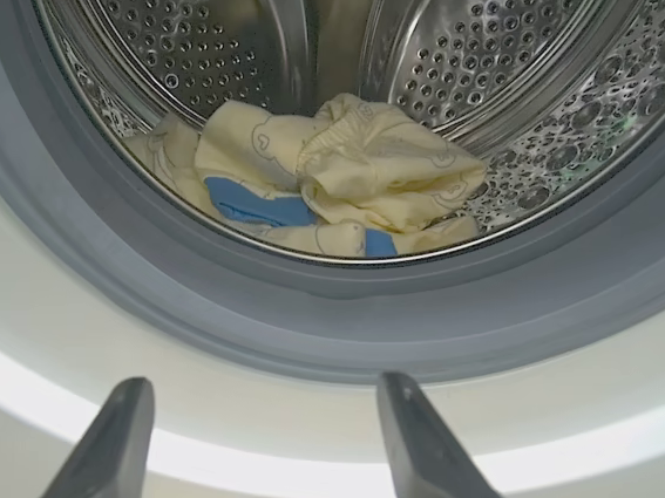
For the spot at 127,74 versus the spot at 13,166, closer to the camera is the spot at 13,166.
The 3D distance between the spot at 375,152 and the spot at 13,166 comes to 243 mm.
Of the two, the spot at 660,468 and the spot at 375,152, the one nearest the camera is the spot at 660,468.
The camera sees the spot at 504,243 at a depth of 273 mm.
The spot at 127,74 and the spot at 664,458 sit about 384 mm from each other.
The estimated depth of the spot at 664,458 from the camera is 275 mm.
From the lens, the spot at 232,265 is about 252 mm away.
